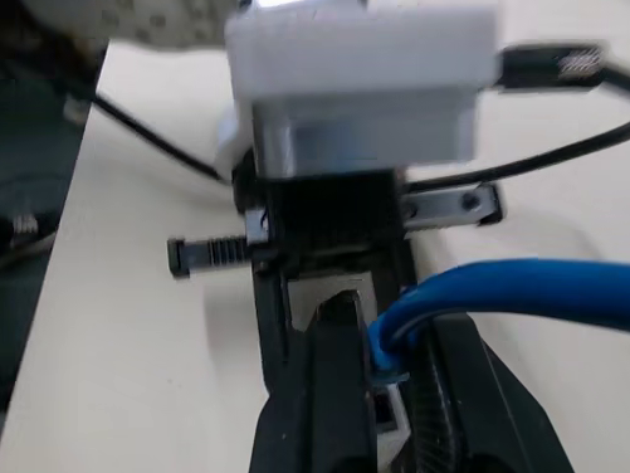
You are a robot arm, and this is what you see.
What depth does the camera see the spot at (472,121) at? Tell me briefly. The depth of the spot at (472,121) is 94 millimeters.
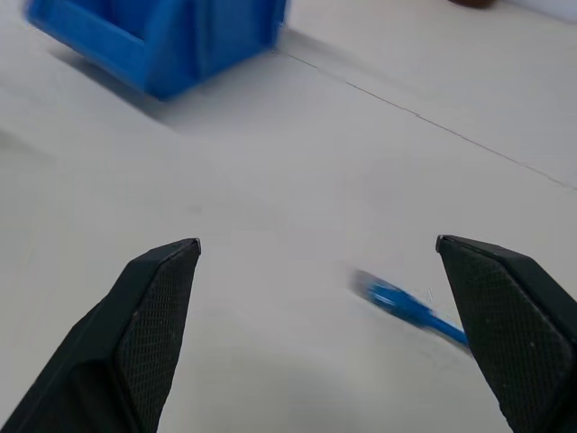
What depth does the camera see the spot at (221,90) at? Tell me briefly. The depth of the spot at (221,90) is 266 millimeters.
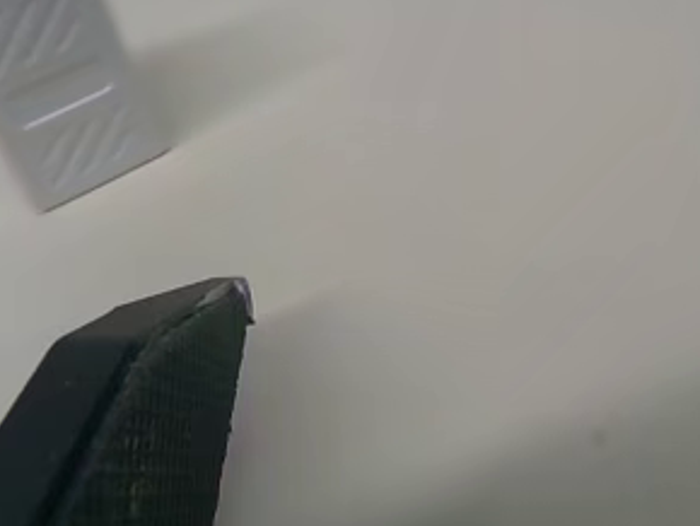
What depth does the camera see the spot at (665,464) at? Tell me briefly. The depth of the spot at (665,464) is 102 millimeters.
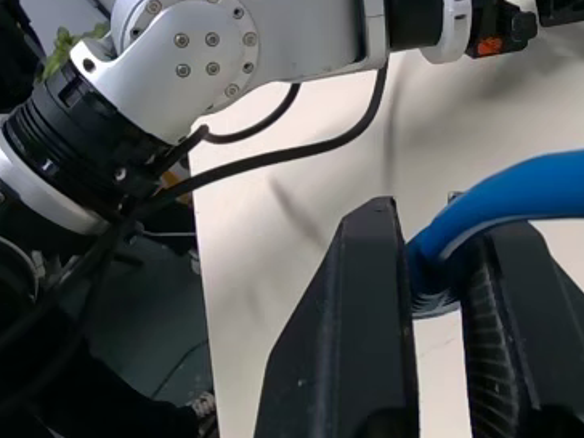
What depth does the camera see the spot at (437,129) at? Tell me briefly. The depth of the spot at (437,129) is 315 millimeters.
